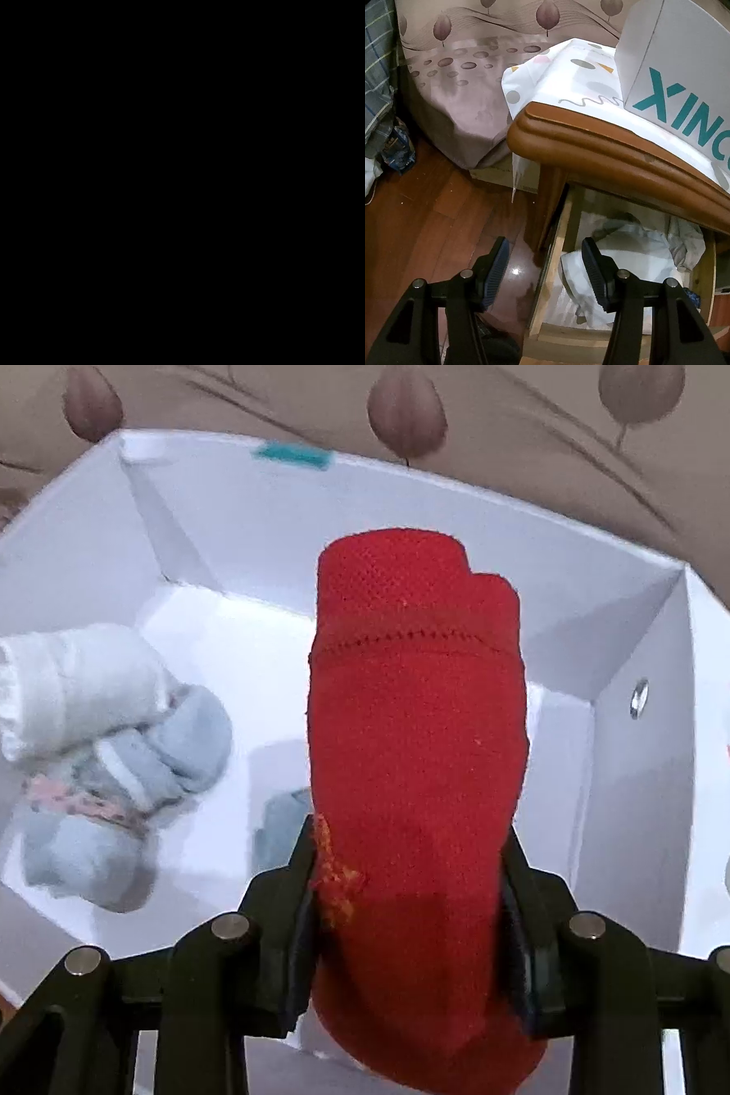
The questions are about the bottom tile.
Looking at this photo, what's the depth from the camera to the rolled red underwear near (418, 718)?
91 mm.
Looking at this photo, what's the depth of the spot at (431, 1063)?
91 mm.
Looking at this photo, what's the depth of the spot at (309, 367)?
291 mm.
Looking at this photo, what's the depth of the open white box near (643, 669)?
203 mm.
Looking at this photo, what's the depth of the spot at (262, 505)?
234 mm.
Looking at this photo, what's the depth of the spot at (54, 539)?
207 mm.
